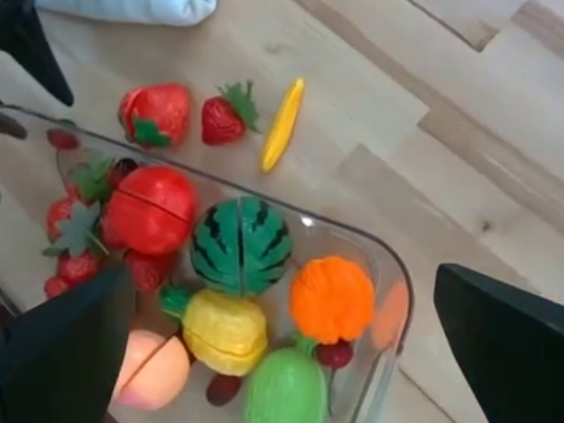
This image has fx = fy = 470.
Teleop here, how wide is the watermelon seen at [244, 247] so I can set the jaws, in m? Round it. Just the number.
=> 0.06
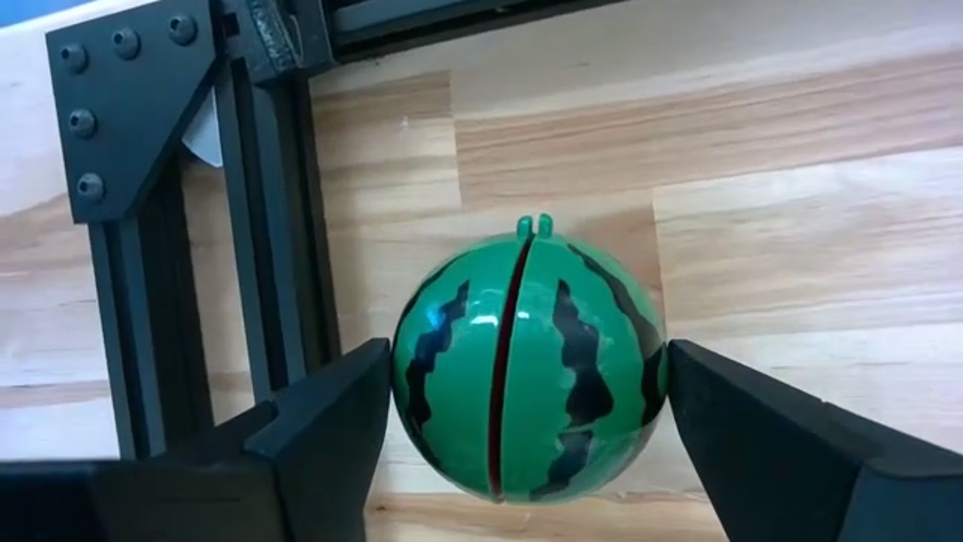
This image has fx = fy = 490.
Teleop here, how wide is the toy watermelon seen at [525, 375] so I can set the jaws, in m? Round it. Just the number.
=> 0.06
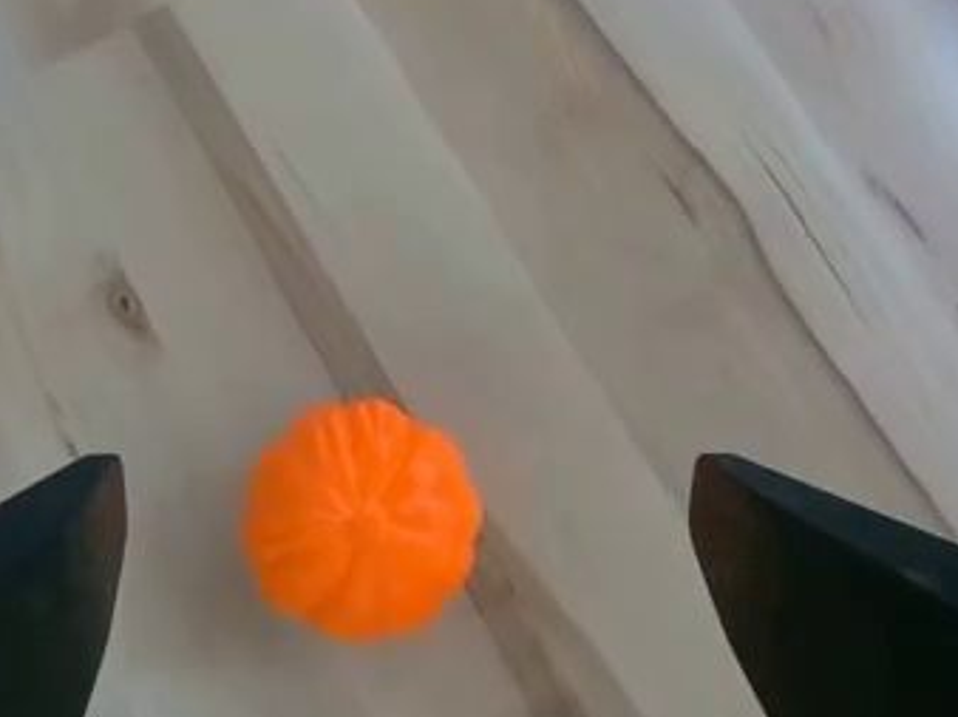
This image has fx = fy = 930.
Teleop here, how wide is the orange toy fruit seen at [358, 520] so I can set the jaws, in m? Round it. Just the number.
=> 0.05
